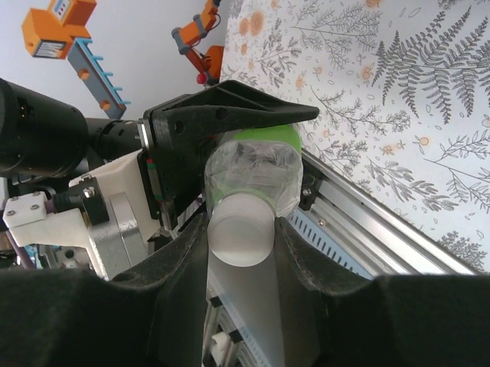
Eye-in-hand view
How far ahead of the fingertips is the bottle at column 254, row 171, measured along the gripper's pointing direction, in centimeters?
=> 3.3 cm in the pointing direction.
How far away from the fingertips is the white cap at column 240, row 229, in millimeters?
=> 10 mm away.
